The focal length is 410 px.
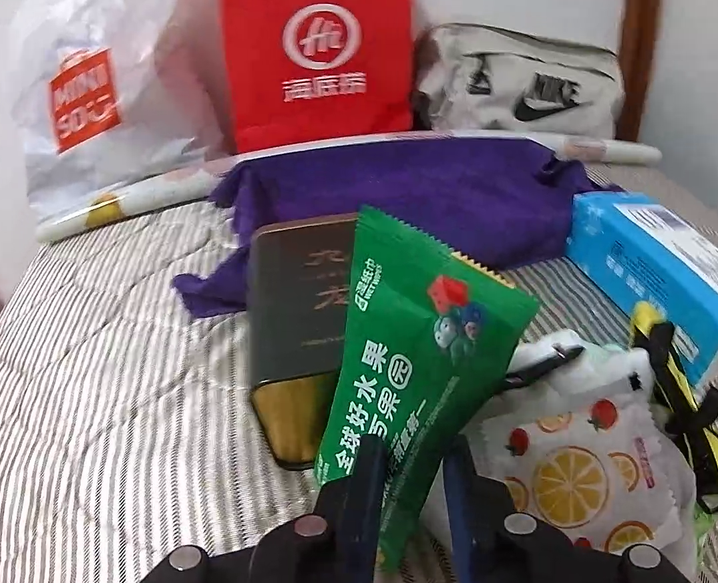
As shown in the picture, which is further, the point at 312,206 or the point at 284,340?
the point at 312,206

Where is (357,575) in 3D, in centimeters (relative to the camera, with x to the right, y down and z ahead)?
(-0.2, 5.2, 6.2)

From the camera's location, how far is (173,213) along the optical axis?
16.11 inches

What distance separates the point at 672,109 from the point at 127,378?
0.908 meters

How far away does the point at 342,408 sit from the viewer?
12.4 centimetres

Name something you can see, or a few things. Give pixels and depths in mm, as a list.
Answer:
- striped mattress (84, 413): 207 mm

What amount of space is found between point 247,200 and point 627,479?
32.0cm

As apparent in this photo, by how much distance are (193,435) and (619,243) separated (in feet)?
0.950

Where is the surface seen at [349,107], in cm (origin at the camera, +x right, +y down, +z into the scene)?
(-1.7, -23.2, 48.2)

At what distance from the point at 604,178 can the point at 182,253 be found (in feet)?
1.686

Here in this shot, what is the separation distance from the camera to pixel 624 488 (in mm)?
97

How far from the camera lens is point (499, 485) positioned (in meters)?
0.084

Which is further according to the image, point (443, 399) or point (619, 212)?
point (619, 212)

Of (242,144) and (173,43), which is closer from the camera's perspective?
(173,43)

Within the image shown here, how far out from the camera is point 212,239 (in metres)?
0.355

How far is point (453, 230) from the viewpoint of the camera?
0.270 m

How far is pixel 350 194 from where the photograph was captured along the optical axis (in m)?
0.395

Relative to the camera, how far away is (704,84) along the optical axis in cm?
46.8
